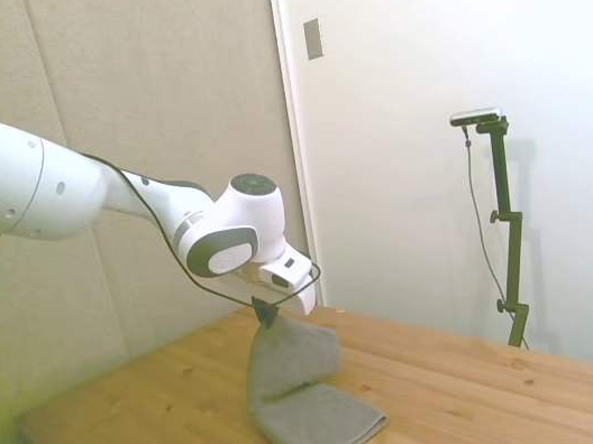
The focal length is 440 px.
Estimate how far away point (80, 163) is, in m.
0.48
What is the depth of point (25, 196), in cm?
43.1
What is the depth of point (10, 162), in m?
0.42
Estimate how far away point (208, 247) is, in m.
0.62
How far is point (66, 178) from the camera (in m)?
0.46
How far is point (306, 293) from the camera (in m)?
0.76
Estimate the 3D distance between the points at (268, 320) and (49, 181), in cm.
49.8
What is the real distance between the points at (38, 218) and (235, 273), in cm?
39.2
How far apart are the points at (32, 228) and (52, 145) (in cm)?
9.0
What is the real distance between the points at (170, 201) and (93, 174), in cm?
18.7
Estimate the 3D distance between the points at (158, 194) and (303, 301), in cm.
28.8
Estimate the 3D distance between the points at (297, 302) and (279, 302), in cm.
4.3
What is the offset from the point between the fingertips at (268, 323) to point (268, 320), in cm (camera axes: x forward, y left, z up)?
-3.0, -0.5, 1.2
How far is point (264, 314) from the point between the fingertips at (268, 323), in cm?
3.9
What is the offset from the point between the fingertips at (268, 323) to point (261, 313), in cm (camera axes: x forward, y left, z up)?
-3.2, 1.1, 2.5
